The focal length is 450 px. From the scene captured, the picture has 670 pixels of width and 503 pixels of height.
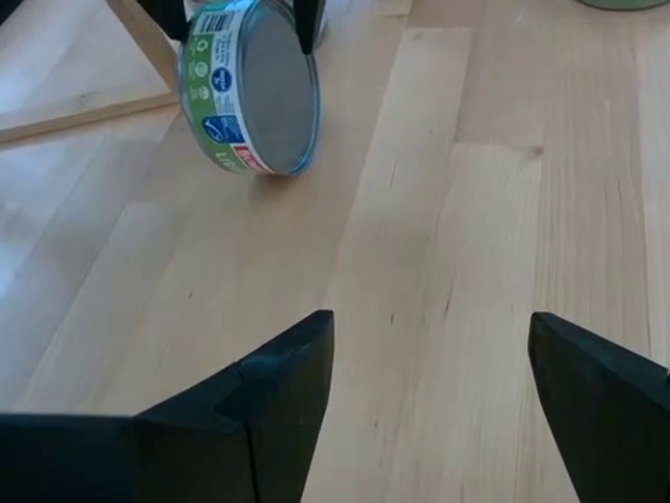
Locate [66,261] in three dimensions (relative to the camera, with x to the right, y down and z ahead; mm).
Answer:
(-151, 6, 271)

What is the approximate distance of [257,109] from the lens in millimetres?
213

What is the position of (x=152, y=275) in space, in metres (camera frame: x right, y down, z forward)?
(-0.096, 0.013, 0.250)

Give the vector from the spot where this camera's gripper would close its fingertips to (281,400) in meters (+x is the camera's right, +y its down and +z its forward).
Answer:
(-0.029, 0.003, -0.038)

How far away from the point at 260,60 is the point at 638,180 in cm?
18.6

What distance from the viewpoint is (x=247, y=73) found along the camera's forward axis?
0.664ft

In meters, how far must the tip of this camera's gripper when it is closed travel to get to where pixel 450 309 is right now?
0.094

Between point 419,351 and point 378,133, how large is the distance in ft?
0.428

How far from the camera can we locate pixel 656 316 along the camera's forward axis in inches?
6.73

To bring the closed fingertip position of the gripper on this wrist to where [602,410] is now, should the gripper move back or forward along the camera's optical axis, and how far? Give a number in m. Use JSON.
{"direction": "back", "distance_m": 0.041}

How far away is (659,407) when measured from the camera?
58mm

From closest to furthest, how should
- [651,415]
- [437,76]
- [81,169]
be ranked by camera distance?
[651,415] → [437,76] → [81,169]

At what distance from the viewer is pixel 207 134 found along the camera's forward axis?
0.707ft

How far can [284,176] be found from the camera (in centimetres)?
26.1

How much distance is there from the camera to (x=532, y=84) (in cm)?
24.8

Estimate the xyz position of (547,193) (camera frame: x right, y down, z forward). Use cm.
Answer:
(10.4, -2.8, 21.2)

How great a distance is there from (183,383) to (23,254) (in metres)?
0.145

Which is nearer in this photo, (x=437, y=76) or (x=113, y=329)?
(x=113, y=329)

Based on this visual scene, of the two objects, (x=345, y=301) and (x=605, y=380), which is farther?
(x=345, y=301)

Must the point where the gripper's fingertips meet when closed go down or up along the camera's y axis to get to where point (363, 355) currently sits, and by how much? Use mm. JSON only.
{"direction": "down", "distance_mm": 25}

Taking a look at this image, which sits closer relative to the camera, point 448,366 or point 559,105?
point 448,366

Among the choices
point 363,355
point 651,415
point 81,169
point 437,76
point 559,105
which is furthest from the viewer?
point 81,169

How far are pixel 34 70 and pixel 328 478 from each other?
39.2 centimetres

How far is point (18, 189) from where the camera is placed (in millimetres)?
315

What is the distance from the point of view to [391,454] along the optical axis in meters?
0.174

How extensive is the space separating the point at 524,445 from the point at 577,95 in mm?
186

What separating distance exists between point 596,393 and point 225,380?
0.196ft
